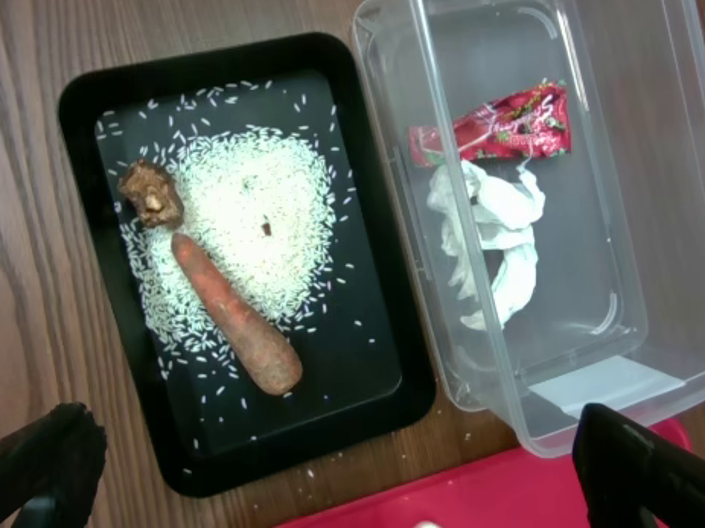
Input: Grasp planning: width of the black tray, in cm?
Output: 19.6 centimetres
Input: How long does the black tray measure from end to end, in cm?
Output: 27.9 centimetres
